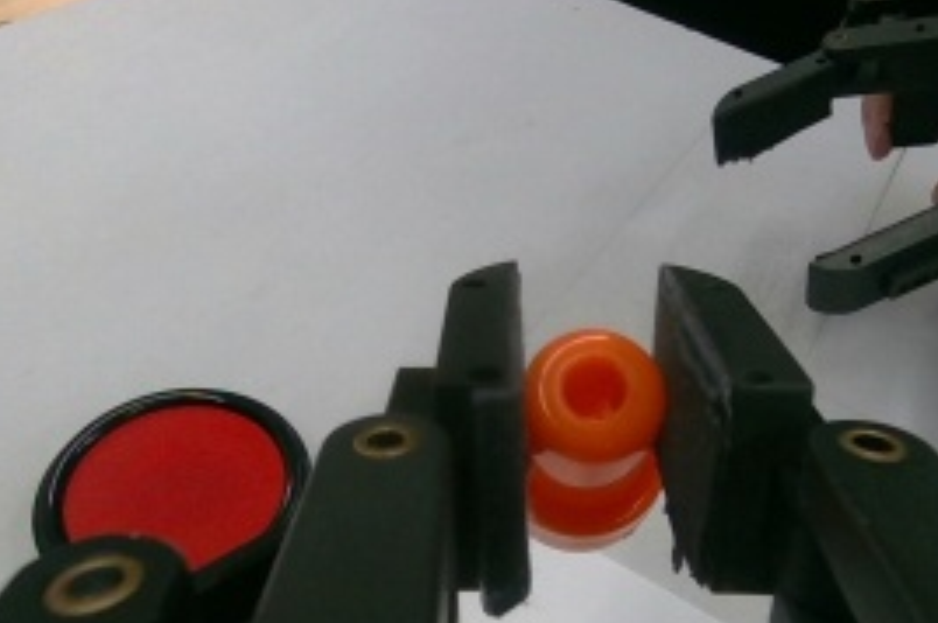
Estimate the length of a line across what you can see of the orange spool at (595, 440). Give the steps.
True span ≈ 3.2 cm
Endpoints: (595, 330), (595, 547)
Span in the image = 547 − 330 = 217 px
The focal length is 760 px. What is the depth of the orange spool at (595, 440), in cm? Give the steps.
Distance from the camera = focal length × true span ÷ span in the image = 760 × 3.2 ÷ 217 = 11.2 cm
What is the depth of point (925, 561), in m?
0.06
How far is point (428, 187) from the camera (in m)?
0.32
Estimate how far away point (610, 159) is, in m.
0.35
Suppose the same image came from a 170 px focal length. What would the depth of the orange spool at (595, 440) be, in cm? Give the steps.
Distance from the camera = focal length × true span ÷ span in the image = 170 × 3.2 ÷ 217 = 2.5 cm
